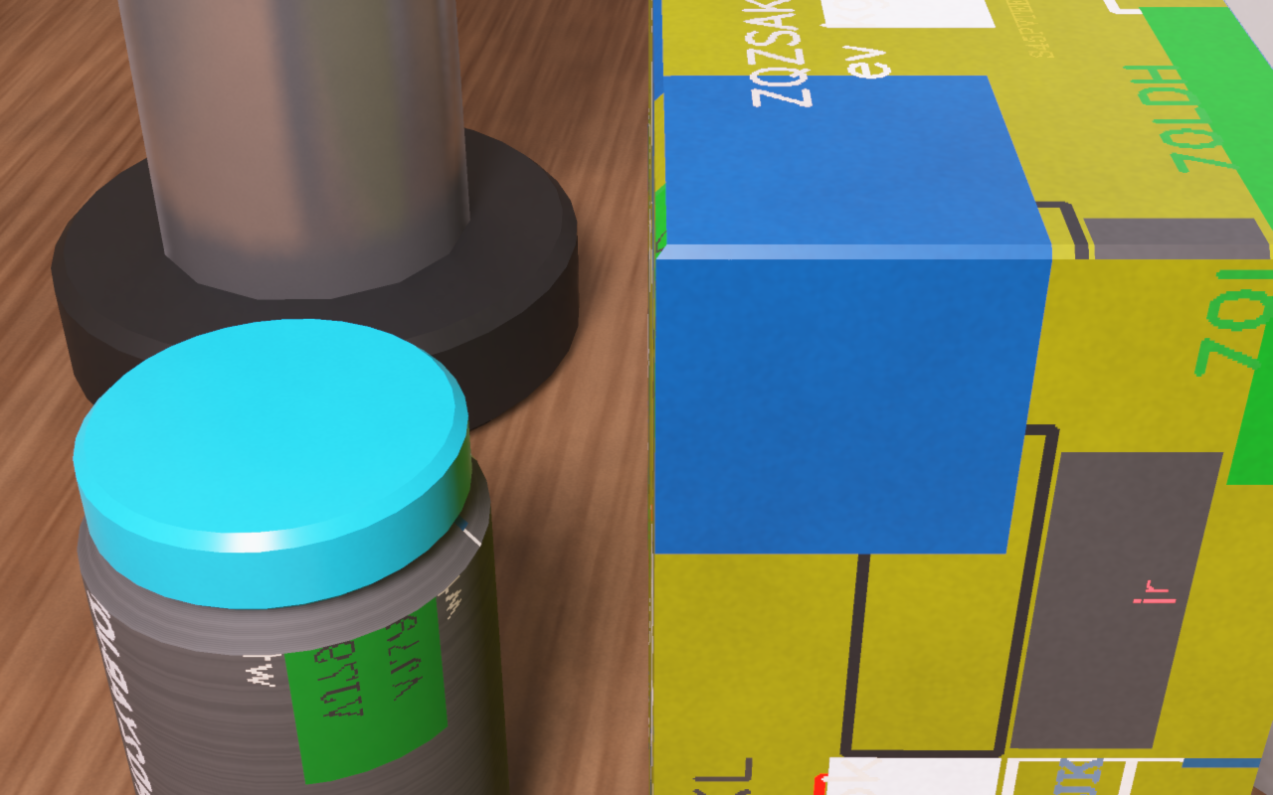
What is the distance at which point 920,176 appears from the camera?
0.14 metres

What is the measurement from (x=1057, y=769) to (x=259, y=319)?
314mm

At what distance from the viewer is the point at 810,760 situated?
0.512ft

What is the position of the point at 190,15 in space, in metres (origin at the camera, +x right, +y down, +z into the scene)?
(-0.104, -0.089, 0.402)

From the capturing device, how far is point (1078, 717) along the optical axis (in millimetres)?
153

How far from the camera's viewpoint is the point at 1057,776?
157 millimetres

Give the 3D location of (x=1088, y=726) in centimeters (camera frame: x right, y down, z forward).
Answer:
(4.0, 2.9, 15.3)

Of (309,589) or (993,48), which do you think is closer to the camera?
(993,48)

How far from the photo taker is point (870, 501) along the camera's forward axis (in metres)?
0.14

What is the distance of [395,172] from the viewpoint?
1.422 ft

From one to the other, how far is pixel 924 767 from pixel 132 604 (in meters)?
0.15

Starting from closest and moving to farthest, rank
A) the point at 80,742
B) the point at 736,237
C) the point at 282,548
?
the point at 736,237 < the point at 282,548 < the point at 80,742

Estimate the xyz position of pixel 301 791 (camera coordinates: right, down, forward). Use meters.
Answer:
(-0.054, 0.063, 0.277)

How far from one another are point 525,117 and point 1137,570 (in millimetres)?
486

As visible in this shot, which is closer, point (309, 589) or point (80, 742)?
point (309, 589)

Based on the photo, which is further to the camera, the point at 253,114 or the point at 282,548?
the point at 253,114

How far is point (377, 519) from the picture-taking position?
25.8cm

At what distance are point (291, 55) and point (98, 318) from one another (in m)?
0.09

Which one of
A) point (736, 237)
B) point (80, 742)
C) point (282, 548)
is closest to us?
point (736, 237)

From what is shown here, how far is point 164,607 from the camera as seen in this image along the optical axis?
26.3cm

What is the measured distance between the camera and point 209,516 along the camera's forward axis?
0.838ft

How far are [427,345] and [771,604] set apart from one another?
29.3cm

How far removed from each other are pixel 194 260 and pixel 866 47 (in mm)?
321
